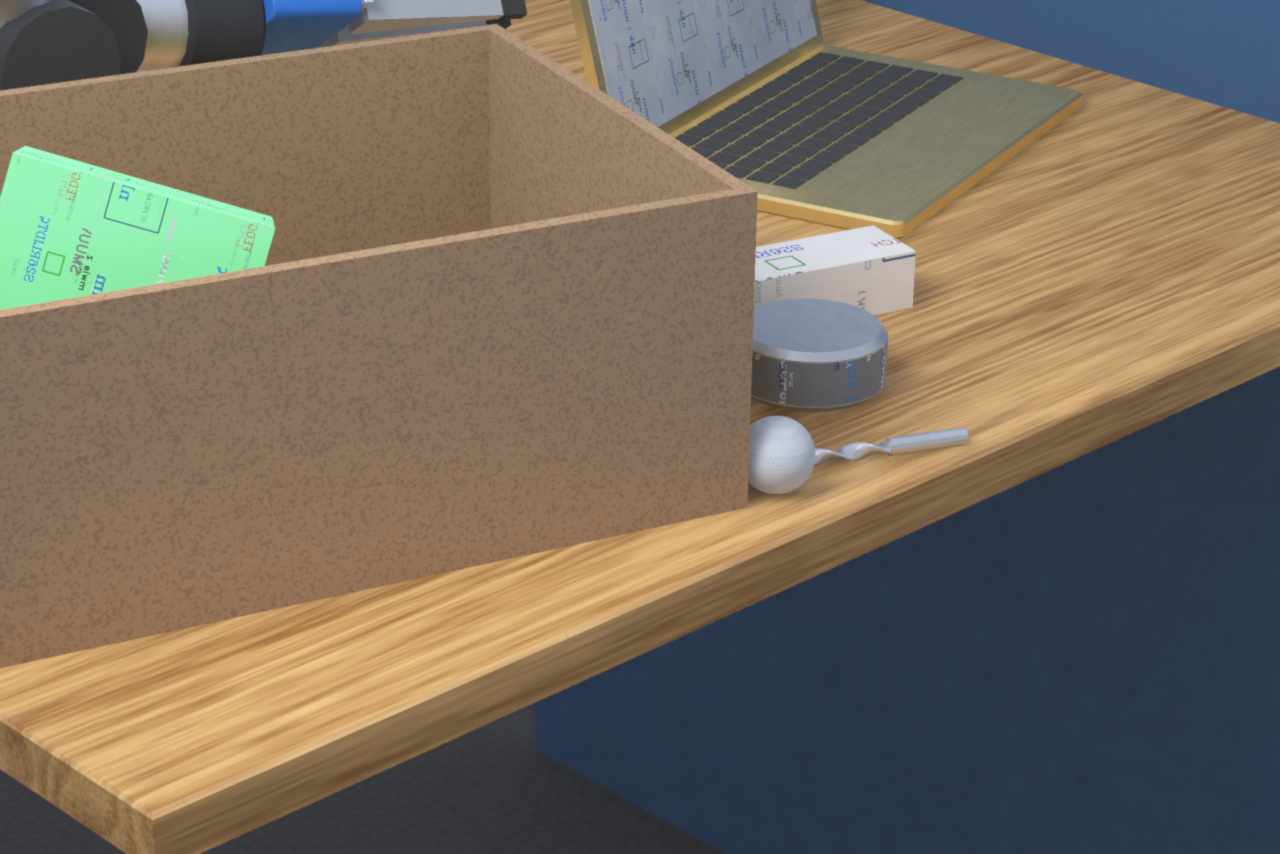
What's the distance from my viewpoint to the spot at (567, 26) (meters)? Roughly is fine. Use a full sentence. The photo places the spot at (567, 26) at a depth of 2.3 metres.
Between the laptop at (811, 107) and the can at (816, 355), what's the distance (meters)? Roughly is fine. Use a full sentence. As the crow flies, the laptop at (811, 107) to the can at (816, 355) is 0.5 metres.
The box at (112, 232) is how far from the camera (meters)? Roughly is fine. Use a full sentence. The distance from the camera to the box at (112, 232) is 1.4 metres.
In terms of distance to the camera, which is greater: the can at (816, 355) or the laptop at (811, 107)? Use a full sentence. Checking the can at (816, 355) against the laptop at (811, 107), the farther from the camera turns out to be the laptop.
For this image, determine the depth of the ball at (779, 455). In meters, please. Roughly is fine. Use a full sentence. The distance from the camera to the ball at (779, 455) comes out to 1.6 metres.
